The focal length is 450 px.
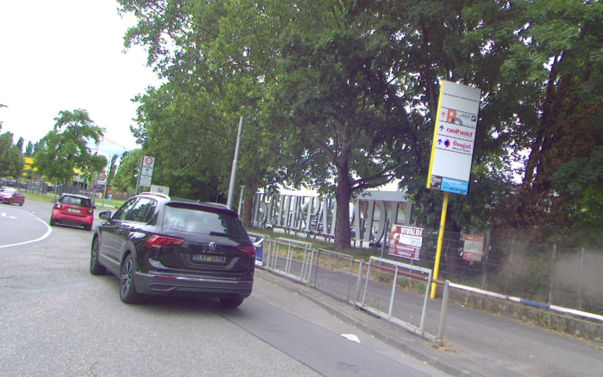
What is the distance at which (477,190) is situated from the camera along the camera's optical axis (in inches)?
458

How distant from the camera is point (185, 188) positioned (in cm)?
3950

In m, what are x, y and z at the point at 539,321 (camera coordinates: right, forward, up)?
(4.90, 8.74, -2.62)

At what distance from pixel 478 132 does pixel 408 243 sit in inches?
135

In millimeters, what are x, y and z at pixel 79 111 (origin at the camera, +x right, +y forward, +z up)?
(-30870, 65746, 10209)

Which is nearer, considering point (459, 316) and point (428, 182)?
point (459, 316)

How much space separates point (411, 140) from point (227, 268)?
8.94 metres

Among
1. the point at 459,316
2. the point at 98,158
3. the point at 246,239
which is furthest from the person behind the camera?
the point at 98,158

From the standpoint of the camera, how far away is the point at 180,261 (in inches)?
238

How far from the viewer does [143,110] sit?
2653 centimetres

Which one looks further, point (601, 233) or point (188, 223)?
point (601, 233)

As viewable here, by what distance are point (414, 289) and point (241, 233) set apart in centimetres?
654

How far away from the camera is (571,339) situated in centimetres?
764

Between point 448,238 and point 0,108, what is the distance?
165 feet

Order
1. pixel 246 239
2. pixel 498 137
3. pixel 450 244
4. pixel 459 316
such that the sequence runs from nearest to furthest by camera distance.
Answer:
pixel 246 239 → pixel 459 316 → pixel 450 244 → pixel 498 137

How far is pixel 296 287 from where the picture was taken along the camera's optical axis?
10.9 m

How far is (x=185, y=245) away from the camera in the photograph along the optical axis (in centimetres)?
608

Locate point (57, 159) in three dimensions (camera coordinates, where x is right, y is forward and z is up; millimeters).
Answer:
(-32441, 62819, 3564)

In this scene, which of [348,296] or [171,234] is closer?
[171,234]

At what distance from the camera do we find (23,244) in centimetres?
1179

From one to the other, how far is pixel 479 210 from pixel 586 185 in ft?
16.2

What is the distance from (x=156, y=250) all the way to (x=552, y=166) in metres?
11.6

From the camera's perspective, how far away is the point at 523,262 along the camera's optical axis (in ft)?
30.9
